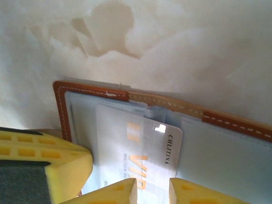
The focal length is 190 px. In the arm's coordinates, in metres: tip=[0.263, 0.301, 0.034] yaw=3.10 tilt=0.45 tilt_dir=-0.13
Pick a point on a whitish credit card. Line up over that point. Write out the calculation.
Whitish credit card: at (142, 152)
Going straight down, the gripper lands at: (166, 166)
Gap right in the image: about -0.015 m
Gap up in the image: about 0.005 m
Image right, in the arm's axes = (cos(yaw), sin(yaw)) = (cos(3.10), sin(3.10)) = (-0.999, 0.042)
Image up, in the arm's axes = (-sin(yaw), cos(yaw)) = (-0.042, -0.999)
Move = gap right * image right + gap up * image up = -0.015 * (-0.999, 0.042) + 0.005 * (-0.042, -0.999) = (0.015, -0.006) m
New position = tip + move = (0.263, 0.301) + (0.015, -0.006) = (0.278, 0.295) m
Length of the move = sqrt(0.015^2 + (-0.006)^2) = 0.016 m
Lined up before moving (within 0.02 m)? 0.016 < 0.02, so yes
